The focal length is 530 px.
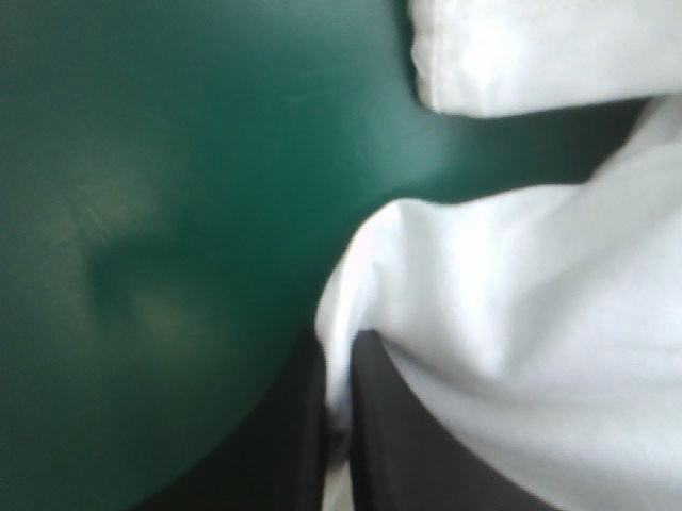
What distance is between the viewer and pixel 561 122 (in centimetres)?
10.8

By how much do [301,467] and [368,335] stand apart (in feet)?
0.153

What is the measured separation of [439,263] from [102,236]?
7.1 cm

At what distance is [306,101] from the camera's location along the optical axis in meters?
0.104

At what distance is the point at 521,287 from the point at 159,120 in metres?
0.083

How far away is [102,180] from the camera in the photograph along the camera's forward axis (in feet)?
0.351

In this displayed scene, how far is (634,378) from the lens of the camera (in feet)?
0.369

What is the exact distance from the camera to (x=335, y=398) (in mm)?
104

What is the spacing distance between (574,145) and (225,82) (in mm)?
72

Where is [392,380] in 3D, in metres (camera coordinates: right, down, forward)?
(0.010, 0.027, 0.093)

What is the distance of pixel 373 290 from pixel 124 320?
5.5cm

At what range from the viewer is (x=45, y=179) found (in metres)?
0.107

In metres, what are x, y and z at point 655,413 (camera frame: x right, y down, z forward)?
(0.069, 0.040, 0.115)

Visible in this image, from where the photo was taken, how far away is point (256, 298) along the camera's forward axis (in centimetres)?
11.6

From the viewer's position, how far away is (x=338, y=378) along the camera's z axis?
105 mm

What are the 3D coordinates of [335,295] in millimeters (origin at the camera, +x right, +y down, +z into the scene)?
(0, 14, 110)

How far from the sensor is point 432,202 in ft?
0.366

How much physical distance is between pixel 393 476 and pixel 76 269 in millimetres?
81
